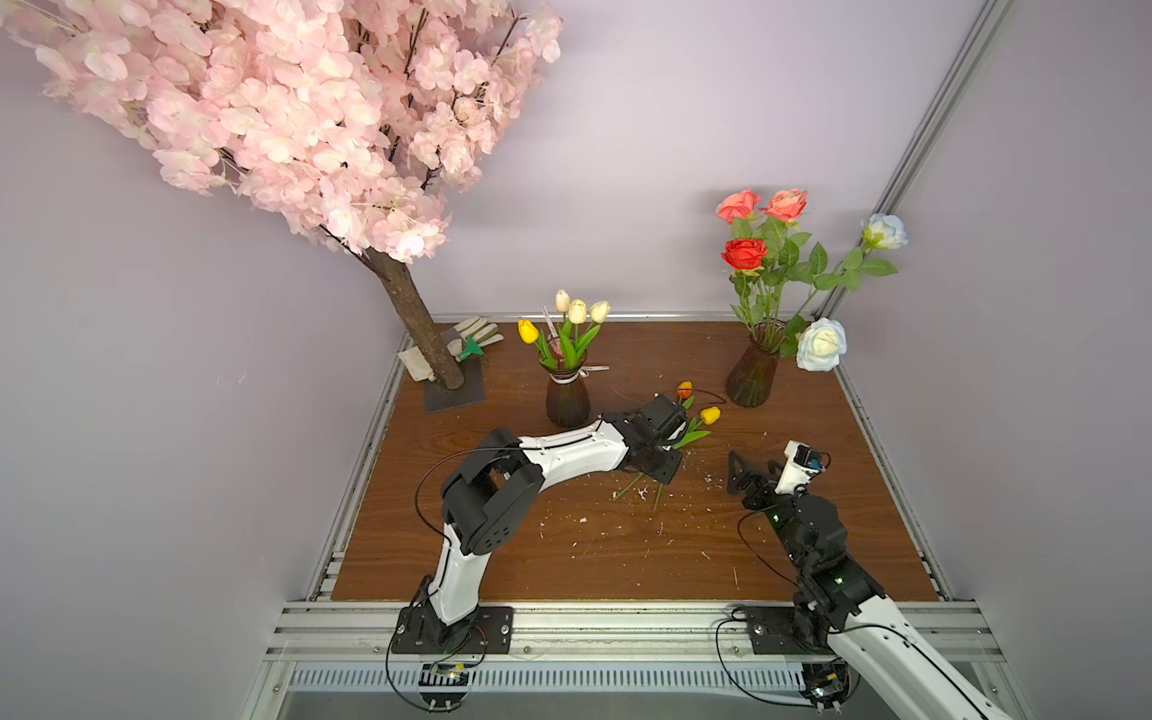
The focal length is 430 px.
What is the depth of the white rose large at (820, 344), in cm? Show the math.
Endpoints: (820, 317), (820, 371)
Real span ≈ 8.9 cm
Apparent span = 371 - 317 = 54 px
Depth = focal length · real span / apparent span = 430 · 8.9 / 54 = 70.9 cm
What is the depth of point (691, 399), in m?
1.020
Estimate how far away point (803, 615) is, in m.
0.653
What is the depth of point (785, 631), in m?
0.739
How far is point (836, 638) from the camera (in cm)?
61.7
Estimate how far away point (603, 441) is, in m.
0.621
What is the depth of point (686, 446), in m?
0.969
